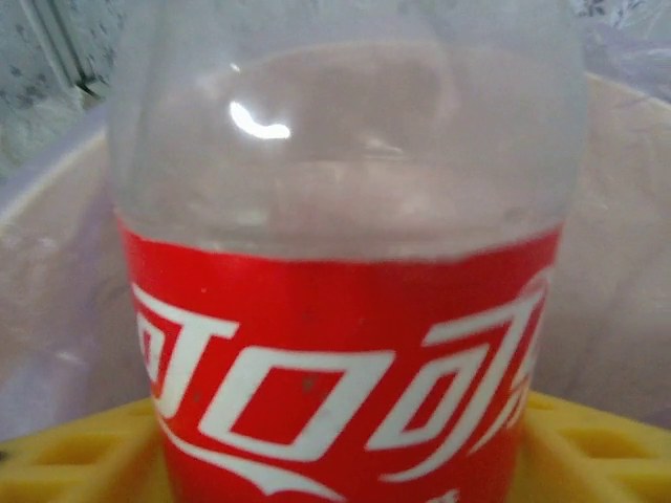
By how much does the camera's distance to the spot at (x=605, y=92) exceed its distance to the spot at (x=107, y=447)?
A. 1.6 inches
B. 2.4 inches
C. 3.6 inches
C
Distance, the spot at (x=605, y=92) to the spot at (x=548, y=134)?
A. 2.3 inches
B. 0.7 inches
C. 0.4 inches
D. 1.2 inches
A
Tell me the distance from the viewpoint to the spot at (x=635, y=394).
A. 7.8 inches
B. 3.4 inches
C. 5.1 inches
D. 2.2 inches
A
